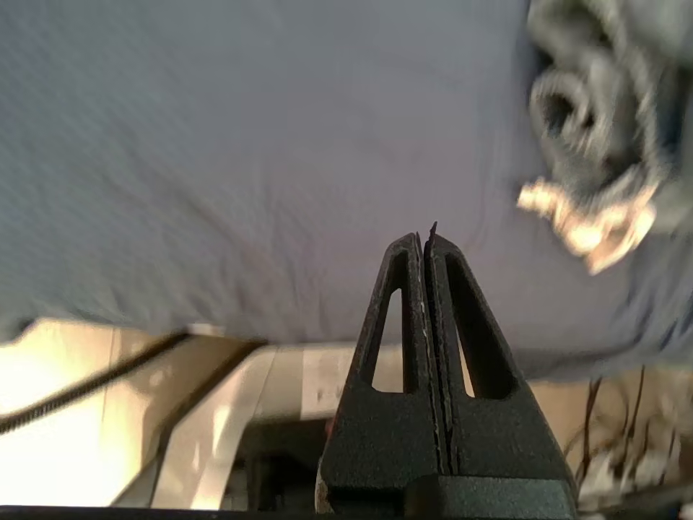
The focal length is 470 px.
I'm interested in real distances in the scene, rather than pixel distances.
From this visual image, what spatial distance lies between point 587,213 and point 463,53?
17.0 cm

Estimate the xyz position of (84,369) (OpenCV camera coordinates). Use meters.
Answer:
(-0.425, 0.178, 0.790)

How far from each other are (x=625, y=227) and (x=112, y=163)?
0.383 metres

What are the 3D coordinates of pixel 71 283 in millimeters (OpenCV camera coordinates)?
(-170, 15, 304)

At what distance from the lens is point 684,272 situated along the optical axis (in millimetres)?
474

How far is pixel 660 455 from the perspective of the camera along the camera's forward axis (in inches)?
49.39

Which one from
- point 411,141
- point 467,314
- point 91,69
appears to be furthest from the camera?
point 411,141

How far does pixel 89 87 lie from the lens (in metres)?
0.269

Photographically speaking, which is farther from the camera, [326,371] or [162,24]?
[326,371]

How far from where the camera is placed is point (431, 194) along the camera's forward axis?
14.28 inches

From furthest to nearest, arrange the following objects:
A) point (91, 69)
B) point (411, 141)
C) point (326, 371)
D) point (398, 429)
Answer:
point (326, 371)
point (411, 141)
point (91, 69)
point (398, 429)

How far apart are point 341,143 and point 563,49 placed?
20.9 cm

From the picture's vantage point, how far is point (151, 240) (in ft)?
0.985

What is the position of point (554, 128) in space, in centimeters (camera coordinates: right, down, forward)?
(17.6, -11.2, 39.0)

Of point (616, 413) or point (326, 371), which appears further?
point (616, 413)

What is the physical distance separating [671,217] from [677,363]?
265 millimetres

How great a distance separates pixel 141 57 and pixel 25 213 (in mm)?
109

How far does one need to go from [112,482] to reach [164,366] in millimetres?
203

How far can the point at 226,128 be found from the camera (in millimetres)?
300

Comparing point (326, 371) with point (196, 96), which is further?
point (326, 371)

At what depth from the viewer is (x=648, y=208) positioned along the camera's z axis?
378 millimetres

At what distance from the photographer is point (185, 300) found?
1.110ft

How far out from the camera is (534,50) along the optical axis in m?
0.401
